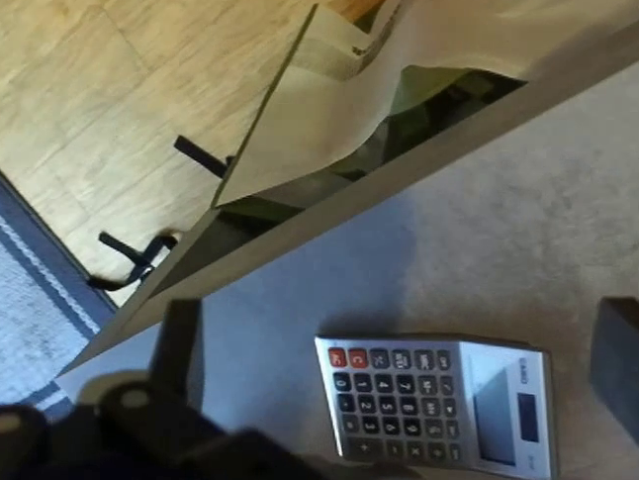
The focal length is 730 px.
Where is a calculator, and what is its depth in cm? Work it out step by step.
Position in the image: (440, 400)
Endpoints: (325, 389), (552, 414)
Size in pixels = √((552 − 325)² + (414 − 389)²) = 228 px
Physical size ≈ 14.1 cm
Depth = focal length × physical size ÷ size in pixels = 730 × 14.1 ÷ 228 = 45.1 cm
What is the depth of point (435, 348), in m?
0.443
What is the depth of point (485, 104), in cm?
61.5
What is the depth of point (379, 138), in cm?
68.2
